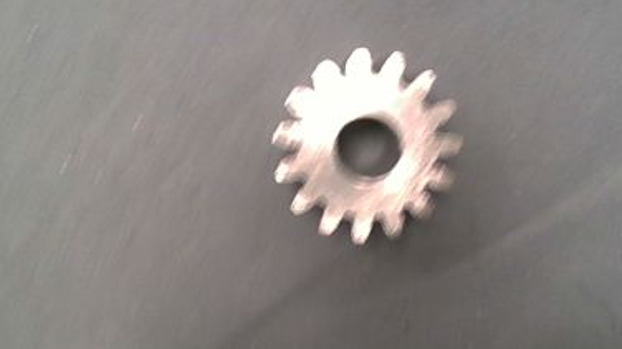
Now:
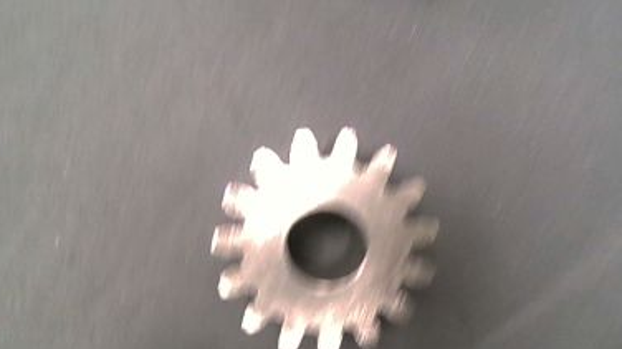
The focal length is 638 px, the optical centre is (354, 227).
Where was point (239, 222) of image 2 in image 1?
[298, 120]
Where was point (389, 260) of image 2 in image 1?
[418, 165]
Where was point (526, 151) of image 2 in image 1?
[544, 90]
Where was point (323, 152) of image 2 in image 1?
[374, 69]
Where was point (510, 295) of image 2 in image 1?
[514, 212]
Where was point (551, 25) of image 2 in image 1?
out of view
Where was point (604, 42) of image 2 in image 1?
out of view
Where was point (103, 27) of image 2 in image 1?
out of view
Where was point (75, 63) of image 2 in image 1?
out of view
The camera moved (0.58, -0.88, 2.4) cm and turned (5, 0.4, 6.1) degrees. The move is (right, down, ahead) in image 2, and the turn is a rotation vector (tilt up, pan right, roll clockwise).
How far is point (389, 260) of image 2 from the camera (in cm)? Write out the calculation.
Same point in image 1: (418, 165)
Lens distortion: small
With the camera's turn undone = (418, 165) rotated by (-5, -0.4, -6.1) degrees = (409, 215)
Parallax in y = 215 - 260 = -45 px
Pixels from centre = 215 - 227 = -12 px
Depth = (focal length × move down - pixels from centre × move ahead) / parallax = (638 × (-0.88) - (-12) × 2.4) / (-45) = (-561.44 - (-28.8)) / (-45) = -532.64 / (-45) = 11.8 cm
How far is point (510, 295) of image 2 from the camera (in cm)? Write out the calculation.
Same point in image 1: (514, 212)
Lens distortion: small
With the camera's turn undone = (514, 212) rotated by (-5, -0.4, -6.1) degrees = (510, 251)
Parallax in y = 251 - 295 = -44 px
Pixels from centre = 251 - 227 = 24 px
Depth = (focal length × move down - pixels from centre × move ahead) / parallax = (638 × (-0.88) - 24 × 2.4) / (-44) = (-561.44 - 57.6) / (-44) = -619.04 / (-44) = 14.1 cm
